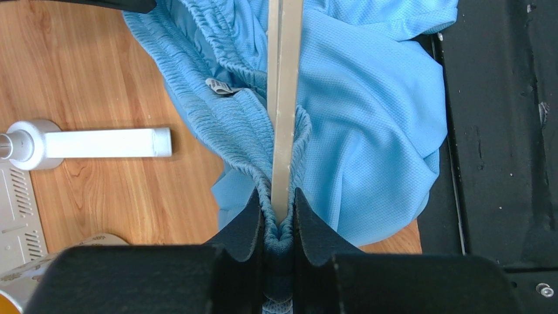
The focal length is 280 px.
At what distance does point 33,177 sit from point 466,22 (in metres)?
0.497

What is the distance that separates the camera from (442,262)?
1.31 inches

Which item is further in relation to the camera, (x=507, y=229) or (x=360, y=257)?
(x=507, y=229)

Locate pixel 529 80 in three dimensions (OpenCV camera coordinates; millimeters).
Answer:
(194, -63, 220)

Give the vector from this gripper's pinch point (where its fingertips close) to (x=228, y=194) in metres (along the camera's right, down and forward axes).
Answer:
(-0.043, 0.009, 0.076)

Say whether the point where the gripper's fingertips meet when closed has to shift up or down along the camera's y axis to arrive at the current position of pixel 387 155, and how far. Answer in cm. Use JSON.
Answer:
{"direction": "up", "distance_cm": 2.2}

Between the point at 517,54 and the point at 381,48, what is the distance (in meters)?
0.110

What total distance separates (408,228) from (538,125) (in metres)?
0.131

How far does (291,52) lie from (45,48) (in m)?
0.375

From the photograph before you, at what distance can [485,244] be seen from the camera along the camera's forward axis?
9.53 inches

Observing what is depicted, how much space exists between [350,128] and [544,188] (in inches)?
6.53

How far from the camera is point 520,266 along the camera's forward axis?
0.236 m

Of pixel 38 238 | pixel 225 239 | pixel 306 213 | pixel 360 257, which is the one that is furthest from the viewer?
pixel 38 238

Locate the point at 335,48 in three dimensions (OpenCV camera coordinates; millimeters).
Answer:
(39, -82, 209)

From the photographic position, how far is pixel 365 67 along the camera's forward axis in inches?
8.27

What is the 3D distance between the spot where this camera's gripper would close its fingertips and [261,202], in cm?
3.3

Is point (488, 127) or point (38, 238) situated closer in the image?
point (488, 127)

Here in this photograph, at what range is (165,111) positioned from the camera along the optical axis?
30.0 centimetres

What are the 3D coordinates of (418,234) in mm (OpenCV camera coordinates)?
(124, 68, 256)

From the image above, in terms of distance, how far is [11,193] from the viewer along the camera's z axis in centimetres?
33.0

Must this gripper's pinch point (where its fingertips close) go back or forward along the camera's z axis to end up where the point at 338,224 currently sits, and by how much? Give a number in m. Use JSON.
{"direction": "forward", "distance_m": 0.083}

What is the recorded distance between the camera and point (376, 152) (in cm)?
21.7

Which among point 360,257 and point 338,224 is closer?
point 360,257

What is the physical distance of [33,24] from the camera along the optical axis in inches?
12.85

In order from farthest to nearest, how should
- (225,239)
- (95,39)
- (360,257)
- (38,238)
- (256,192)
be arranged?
1. (38,238)
2. (95,39)
3. (256,192)
4. (225,239)
5. (360,257)

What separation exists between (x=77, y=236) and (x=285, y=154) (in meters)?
0.364

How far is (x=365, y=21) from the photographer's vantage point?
217 millimetres
